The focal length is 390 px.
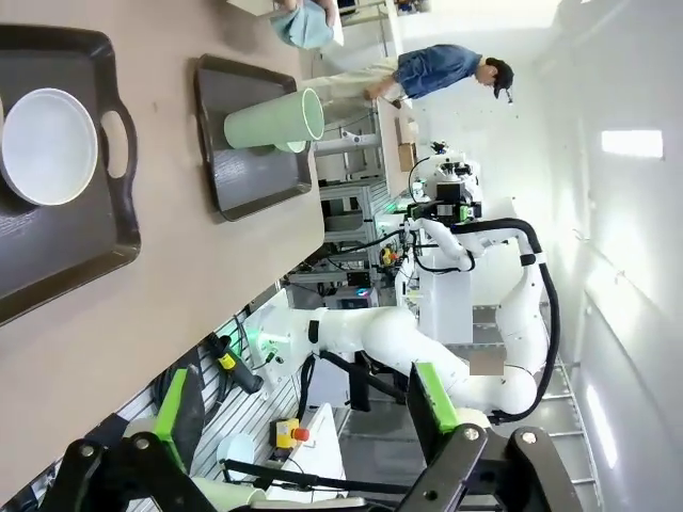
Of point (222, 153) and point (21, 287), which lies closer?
point (21, 287)

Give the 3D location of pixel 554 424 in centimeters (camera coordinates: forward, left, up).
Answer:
(360.3, -248.3, -179.8)

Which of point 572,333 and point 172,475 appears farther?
point 572,333

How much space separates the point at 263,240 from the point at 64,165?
475 millimetres

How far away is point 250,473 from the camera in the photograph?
0.664 meters

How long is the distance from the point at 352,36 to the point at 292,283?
105.21 inches

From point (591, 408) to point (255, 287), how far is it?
403.9cm

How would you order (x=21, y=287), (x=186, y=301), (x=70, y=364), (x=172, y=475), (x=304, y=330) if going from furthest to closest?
(x=304, y=330) > (x=186, y=301) > (x=70, y=364) > (x=21, y=287) > (x=172, y=475)

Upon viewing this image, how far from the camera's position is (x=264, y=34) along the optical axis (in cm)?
77.6

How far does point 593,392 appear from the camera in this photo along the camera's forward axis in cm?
328.6

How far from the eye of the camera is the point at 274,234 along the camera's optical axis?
0.819 meters

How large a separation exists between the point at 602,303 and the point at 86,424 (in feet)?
13.644

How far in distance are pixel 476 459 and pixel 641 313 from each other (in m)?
3.370

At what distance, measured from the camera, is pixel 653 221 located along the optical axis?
216.5 cm

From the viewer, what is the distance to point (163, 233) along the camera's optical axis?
0.506 metres

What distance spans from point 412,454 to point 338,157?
3.180 meters

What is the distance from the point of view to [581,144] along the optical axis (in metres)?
3.446

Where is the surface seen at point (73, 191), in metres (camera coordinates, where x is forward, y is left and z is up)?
(0.312, 0.252, 0.070)

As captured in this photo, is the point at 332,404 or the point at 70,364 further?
the point at 332,404

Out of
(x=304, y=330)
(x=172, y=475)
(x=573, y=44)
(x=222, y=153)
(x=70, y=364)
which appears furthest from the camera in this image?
(x=573, y=44)

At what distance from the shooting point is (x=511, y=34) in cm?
336.2

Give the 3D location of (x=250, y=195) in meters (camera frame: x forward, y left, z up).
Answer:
(0.719, 0.158, 0.130)

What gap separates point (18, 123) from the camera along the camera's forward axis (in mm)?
249
